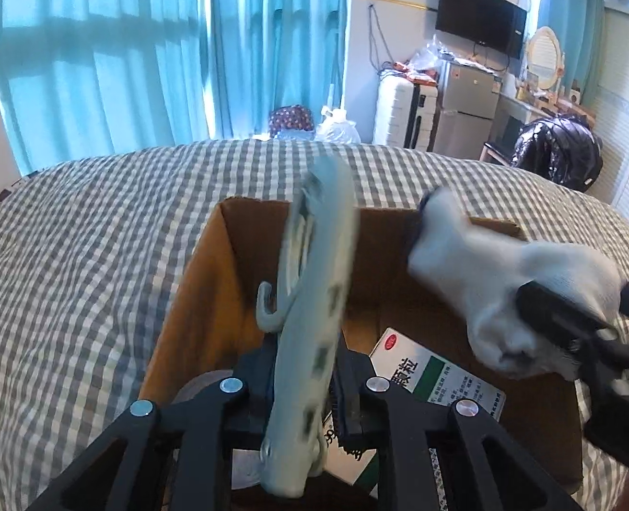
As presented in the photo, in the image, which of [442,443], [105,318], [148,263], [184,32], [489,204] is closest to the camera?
[442,443]

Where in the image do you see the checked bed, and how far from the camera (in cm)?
[74, 261], 26.0 cm

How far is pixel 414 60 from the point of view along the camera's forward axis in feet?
4.95

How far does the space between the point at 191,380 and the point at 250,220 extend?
0.354ft

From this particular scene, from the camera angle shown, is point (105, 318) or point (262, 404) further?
point (105, 318)

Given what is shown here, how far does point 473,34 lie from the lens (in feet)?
4.44

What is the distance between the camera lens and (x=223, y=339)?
19.0 centimetres

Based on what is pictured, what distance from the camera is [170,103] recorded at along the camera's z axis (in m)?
1.17

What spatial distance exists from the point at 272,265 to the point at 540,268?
0.18 meters

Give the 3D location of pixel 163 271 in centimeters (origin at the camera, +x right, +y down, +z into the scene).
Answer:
(-14.6, 1.6, 26.0)

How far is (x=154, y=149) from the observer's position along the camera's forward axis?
44.3cm

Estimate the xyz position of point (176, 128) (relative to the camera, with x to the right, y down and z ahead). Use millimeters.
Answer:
(-707, -658, 1301)

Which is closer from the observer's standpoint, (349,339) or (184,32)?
(349,339)

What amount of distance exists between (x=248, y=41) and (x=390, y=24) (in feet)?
3.11

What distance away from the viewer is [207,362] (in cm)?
16.3

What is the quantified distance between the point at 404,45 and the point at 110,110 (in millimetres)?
1755

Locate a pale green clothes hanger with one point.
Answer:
(319, 290)

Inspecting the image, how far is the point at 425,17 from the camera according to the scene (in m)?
1.36

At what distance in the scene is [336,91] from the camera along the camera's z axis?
5.979 feet
